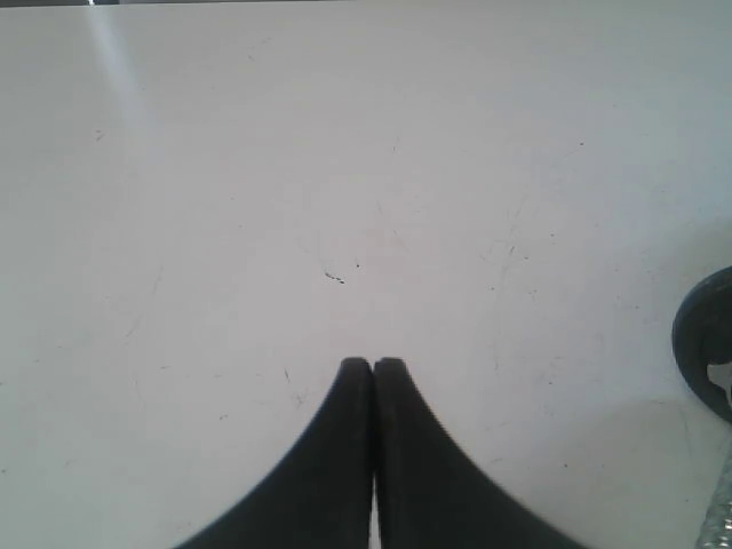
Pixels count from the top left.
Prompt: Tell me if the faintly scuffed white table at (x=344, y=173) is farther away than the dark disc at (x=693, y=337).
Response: yes

